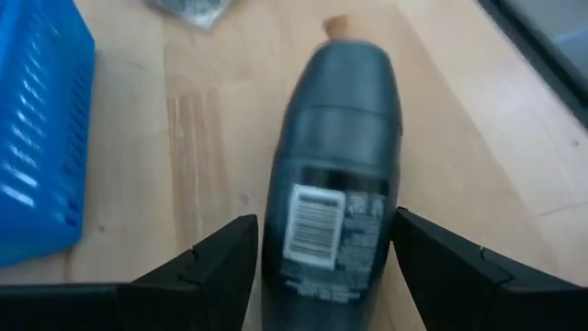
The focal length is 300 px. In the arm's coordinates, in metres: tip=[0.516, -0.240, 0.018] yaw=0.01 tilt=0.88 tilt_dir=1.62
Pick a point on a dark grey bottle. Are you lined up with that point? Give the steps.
Dark grey bottle: at (344, 138)
Spot straight below the gripper: (323, 220)
Error right in the image ≈ 0.007 m
Error up in the image ≈ 0.016 m
Image right, in the arm's axes = (cos(yaw), sin(yaw)) = (cos(0.01), sin(0.01)) = (1.000, 0.010)
Image up, in the arm's axes = (-sin(yaw), cos(yaw)) = (-0.010, 1.000)
Move = error right × image right + error up × image up = 0.007 × (1.000, 0.010) + 0.016 × (-0.010, 1.000) = (0.007, 0.016) m
Target = tip + move = (0.516, -0.240) + (0.007, 0.016) = (0.523, -0.224) m
Length of the move = √(0.007² + 0.016²) = 0.017 m
Lined up (within 0.02 m)? 0.017 < 0.02, so yes
